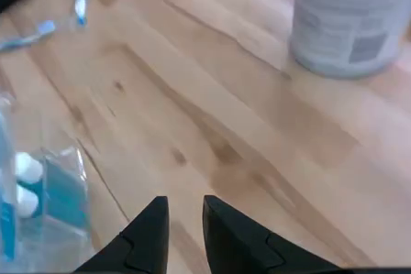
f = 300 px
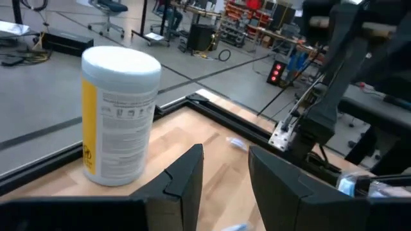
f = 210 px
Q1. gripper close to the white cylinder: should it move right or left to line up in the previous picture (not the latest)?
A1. Right.

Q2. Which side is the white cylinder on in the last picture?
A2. Left.

